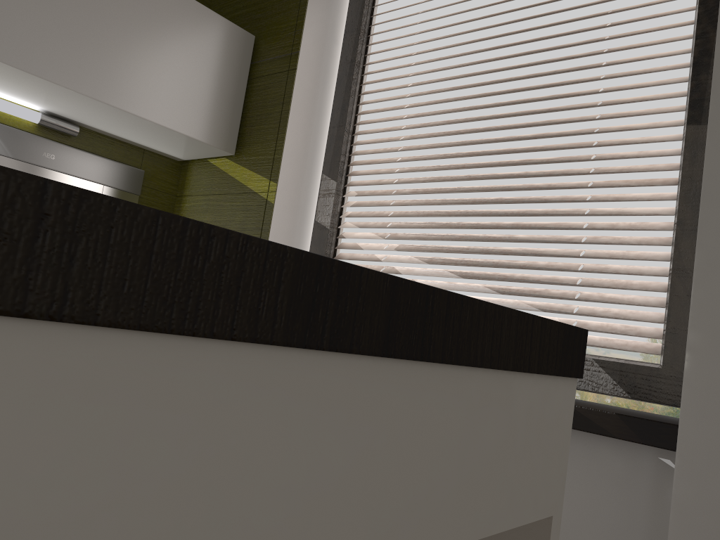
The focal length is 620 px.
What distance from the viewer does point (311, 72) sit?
2.09 meters

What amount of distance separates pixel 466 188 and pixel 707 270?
0.80 metres

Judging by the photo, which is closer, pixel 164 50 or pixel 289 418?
pixel 289 418

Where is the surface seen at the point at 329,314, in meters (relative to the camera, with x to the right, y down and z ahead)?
(-0.02, 0.03, 0.36)

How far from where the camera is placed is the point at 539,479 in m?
0.61

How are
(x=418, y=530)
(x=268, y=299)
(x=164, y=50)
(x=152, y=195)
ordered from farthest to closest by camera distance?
1. (x=152, y=195)
2. (x=164, y=50)
3. (x=418, y=530)
4. (x=268, y=299)

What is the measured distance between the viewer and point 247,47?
2.16 metres

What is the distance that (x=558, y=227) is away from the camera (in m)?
1.57

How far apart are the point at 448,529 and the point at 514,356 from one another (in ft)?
0.50

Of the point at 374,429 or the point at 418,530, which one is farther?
the point at 418,530

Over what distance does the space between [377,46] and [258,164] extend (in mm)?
9429

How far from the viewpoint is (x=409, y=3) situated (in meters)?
11.0

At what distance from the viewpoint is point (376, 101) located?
205 centimetres

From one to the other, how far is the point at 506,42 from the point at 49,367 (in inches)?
476

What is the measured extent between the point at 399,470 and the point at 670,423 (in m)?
0.89

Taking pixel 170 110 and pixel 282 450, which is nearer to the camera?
pixel 282 450

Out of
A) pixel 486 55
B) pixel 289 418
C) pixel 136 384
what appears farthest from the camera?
pixel 486 55

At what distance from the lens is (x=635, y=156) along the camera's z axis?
1481 mm

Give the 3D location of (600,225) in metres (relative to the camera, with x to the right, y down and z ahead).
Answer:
(0.58, -0.11, 1.52)

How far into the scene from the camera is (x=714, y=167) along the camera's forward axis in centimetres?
110

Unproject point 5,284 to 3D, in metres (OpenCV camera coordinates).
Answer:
(-0.13, 0.01, 0.23)

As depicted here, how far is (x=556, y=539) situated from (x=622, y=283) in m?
0.95

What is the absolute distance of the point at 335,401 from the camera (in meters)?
0.37
